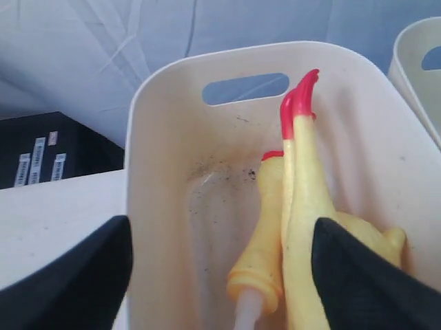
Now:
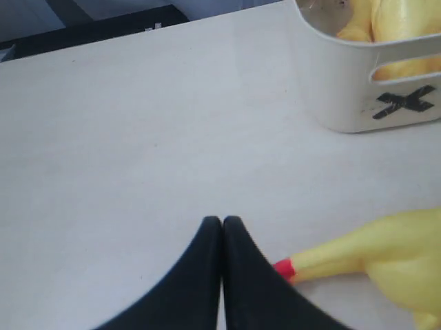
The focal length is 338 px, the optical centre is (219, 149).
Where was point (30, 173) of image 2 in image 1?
out of view
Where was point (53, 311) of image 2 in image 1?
out of view
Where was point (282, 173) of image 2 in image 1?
out of view
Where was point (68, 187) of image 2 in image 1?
out of view
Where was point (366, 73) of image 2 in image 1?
out of view
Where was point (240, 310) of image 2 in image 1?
on the gripper
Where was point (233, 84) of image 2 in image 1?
hidden
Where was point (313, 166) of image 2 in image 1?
out of view
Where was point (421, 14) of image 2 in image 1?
hidden
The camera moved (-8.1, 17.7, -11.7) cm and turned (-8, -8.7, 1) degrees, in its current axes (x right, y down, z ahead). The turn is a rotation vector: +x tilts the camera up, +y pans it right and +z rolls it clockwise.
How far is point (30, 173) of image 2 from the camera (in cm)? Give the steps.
Same point in image 1: out of view, so can't triangulate
Depth by eye ≈ 42.4 cm
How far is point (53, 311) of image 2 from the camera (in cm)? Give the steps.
Same point in image 1: out of view, so can't triangulate
Depth by eye ≈ 33.3 cm
